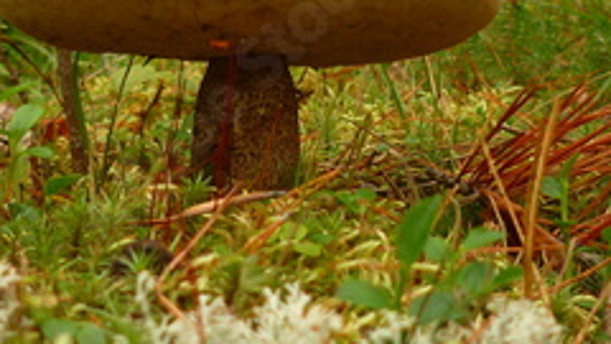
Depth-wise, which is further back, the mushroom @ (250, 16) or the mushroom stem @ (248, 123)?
the mushroom stem

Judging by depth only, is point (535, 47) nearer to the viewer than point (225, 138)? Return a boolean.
false

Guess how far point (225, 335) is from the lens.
around 21.6 centimeters

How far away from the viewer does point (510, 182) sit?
around 32.3 centimeters

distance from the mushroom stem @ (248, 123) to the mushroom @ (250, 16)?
around 6.1 centimeters

